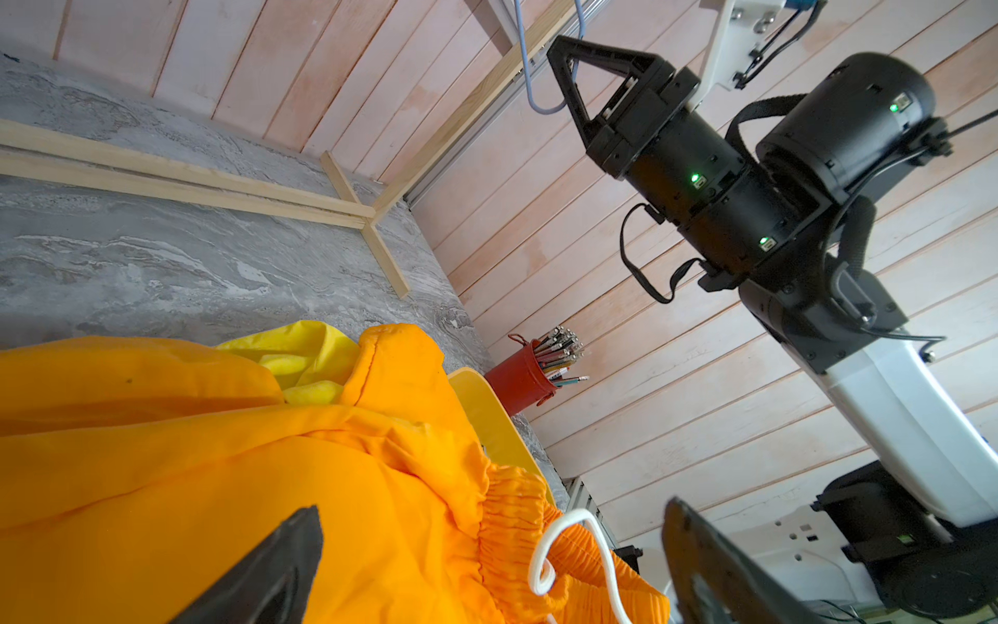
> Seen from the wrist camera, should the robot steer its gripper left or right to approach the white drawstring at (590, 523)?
right
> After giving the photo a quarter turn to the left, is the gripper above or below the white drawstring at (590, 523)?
below
